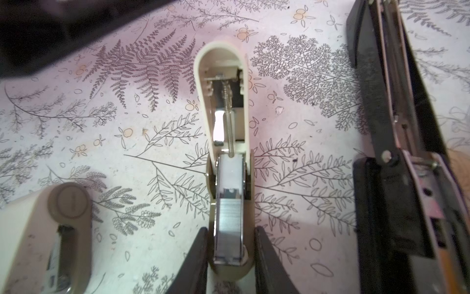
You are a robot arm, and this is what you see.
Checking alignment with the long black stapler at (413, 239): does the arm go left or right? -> Right
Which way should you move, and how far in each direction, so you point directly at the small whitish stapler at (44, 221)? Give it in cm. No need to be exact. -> 10 cm to the left; 1 cm up
